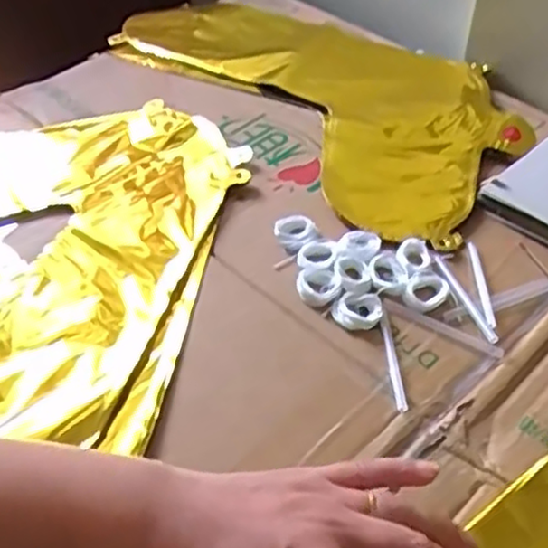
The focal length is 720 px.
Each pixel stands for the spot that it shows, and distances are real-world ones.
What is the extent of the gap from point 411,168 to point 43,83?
0.360 m

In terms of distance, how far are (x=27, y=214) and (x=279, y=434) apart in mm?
258

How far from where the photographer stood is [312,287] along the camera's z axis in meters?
0.475

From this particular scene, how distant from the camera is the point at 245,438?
0.400 m

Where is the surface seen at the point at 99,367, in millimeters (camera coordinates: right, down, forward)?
(-102, 55, 419)

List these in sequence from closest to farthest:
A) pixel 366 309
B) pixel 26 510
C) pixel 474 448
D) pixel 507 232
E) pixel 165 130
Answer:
1. pixel 26 510
2. pixel 474 448
3. pixel 366 309
4. pixel 507 232
5. pixel 165 130

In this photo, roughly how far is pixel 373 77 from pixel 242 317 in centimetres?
29.8

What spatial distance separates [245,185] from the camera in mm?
553

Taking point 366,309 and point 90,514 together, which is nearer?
point 90,514

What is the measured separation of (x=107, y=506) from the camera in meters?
0.297

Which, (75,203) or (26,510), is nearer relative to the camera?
(26,510)

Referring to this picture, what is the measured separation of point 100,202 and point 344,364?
22.5 centimetres

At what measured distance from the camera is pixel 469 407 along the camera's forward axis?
1.368ft

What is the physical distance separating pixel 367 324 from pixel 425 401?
6.4cm

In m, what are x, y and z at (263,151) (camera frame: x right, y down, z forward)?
(-0.009, -0.100, 0.592)

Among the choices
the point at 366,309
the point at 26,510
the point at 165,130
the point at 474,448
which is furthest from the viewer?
the point at 165,130

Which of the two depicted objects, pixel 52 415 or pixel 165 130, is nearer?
pixel 52 415

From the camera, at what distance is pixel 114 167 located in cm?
56.3

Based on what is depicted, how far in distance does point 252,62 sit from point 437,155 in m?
0.210

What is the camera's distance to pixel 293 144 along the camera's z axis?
599 mm

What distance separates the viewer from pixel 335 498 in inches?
12.64

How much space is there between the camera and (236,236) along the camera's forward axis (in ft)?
1.700

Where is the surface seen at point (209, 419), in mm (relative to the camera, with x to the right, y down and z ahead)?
(-37, 82, 405)
